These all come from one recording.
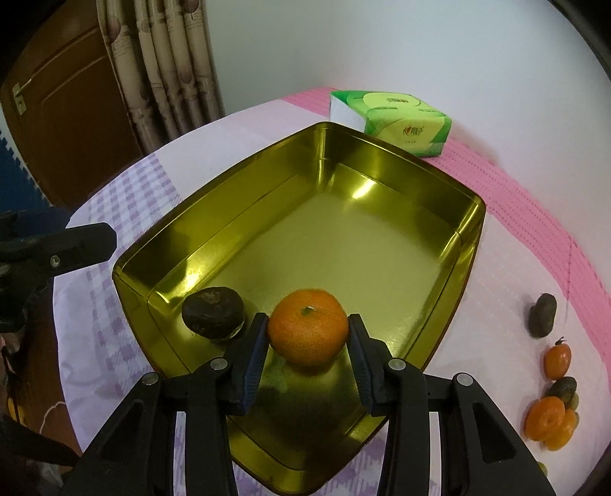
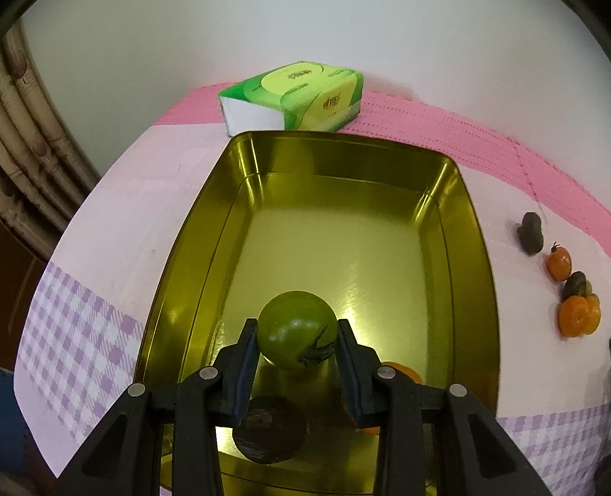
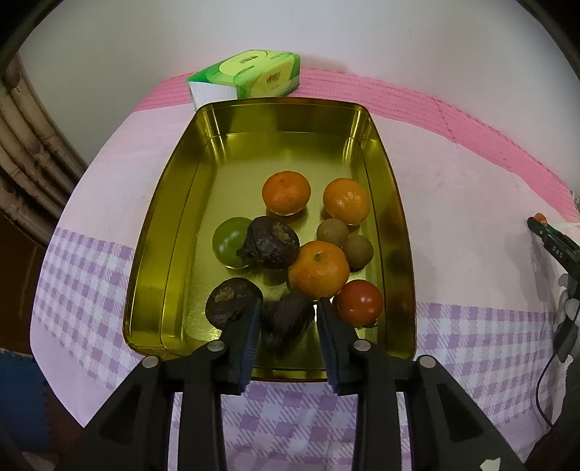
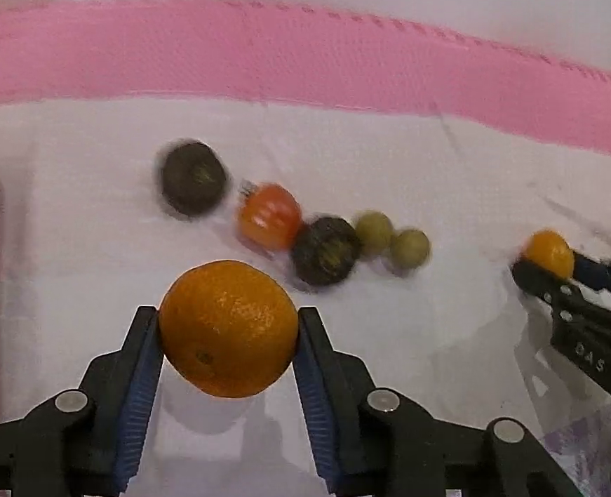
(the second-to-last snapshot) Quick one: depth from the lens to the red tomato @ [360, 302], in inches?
5.3
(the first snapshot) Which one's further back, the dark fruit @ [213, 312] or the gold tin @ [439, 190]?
gold tin
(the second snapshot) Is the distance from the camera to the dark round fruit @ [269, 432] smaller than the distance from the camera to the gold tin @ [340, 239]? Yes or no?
yes
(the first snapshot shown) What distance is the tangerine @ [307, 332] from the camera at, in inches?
4.0
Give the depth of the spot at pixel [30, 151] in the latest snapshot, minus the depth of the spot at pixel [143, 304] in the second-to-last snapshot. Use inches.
3.5
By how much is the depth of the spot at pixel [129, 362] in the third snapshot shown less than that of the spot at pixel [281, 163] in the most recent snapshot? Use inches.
4.9
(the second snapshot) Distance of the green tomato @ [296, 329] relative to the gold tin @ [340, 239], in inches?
3.8
